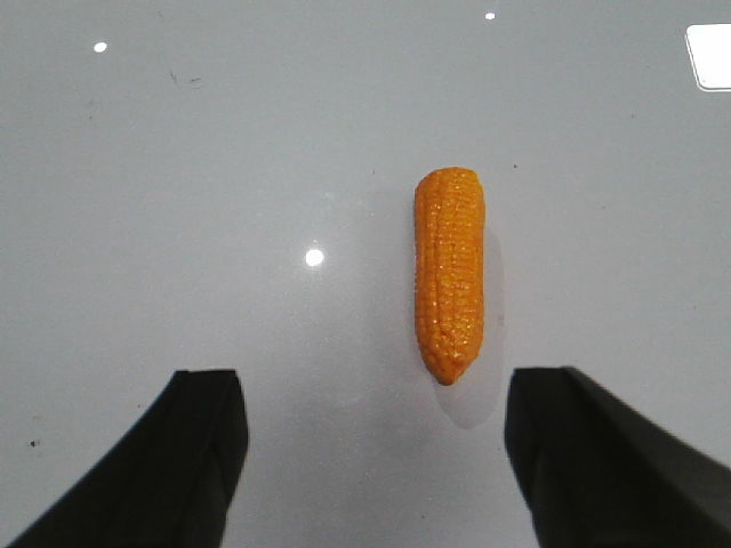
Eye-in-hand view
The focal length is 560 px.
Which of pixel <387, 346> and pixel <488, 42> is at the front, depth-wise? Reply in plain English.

Comparing how far pixel <387, 346> and pixel <488, 42> are from the camera, the nearer is pixel <387, 346>.

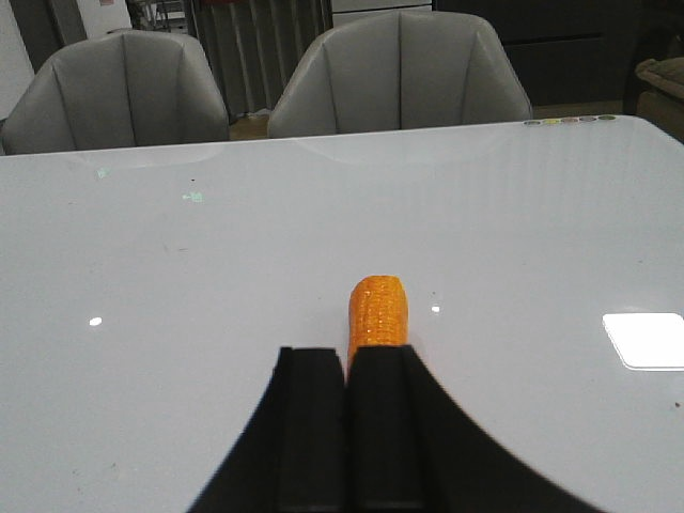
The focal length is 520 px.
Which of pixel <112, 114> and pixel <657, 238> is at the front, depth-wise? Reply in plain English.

Comparing how far pixel <112, 114> and pixel <657, 238> are from the camera, the nearer is pixel <657, 238>.

